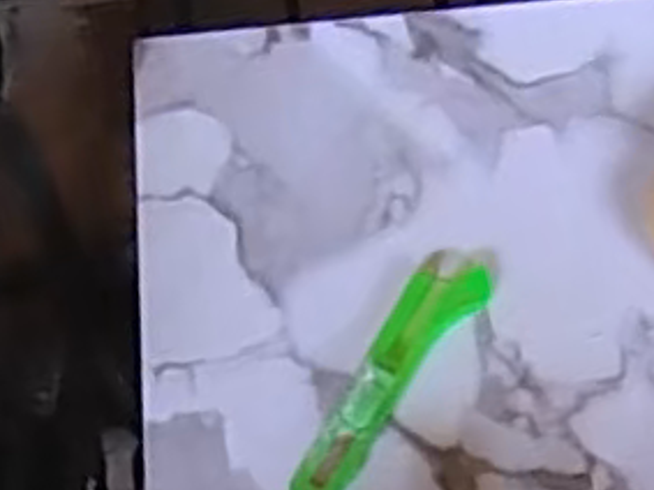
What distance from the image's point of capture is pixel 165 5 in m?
1.15

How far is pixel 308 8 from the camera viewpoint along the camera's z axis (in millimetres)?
1144

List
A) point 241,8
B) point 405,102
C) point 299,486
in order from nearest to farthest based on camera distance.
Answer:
point 299,486 → point 405,102 → point 241,8

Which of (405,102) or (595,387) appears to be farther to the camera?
(405,102)

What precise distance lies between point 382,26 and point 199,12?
1.631ft

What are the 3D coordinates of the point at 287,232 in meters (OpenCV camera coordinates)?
(-0.019, -0.006, 0.651)

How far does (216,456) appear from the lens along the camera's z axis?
0.61m

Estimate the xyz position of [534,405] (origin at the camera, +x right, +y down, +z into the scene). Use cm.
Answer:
(9.7, 7.5, 60.6)

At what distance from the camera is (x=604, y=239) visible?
24.93 inches

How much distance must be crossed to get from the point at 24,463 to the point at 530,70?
0.32 meters

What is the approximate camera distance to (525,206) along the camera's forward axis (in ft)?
2.11

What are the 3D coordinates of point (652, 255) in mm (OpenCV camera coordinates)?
(157, 5, 622)

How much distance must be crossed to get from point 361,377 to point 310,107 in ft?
0.49

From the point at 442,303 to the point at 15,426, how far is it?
0.715 feet

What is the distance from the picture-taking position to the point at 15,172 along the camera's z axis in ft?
2.22

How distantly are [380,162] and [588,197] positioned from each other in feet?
0.34

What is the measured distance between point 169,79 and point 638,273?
10.15 inches

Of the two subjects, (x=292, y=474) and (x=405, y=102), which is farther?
(x=405, y=102)

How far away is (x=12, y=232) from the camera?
0.67m

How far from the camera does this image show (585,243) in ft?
2.08

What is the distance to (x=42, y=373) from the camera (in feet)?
2.26

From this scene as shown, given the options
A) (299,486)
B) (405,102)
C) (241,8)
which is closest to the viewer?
(299,486)

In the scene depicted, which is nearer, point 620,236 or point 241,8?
point 620,236
